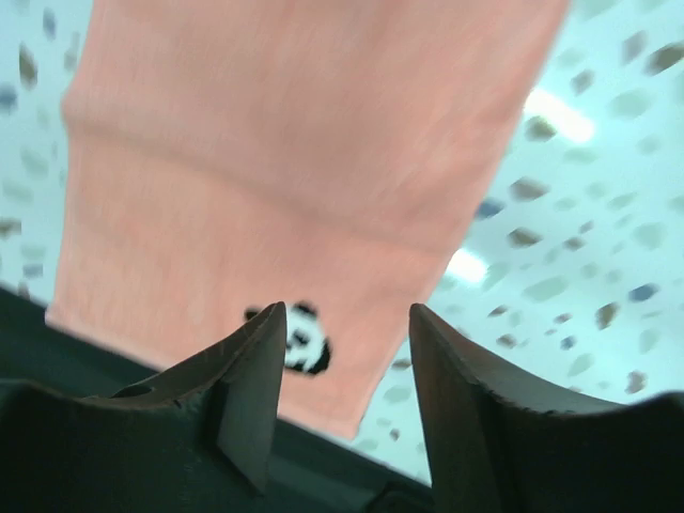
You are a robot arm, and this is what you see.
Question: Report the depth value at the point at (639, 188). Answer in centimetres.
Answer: 24.8 centimetres

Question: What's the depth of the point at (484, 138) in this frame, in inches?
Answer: 9.6 inches

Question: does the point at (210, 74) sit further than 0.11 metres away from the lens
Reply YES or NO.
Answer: YES

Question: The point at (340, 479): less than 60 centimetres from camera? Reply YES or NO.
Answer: YES

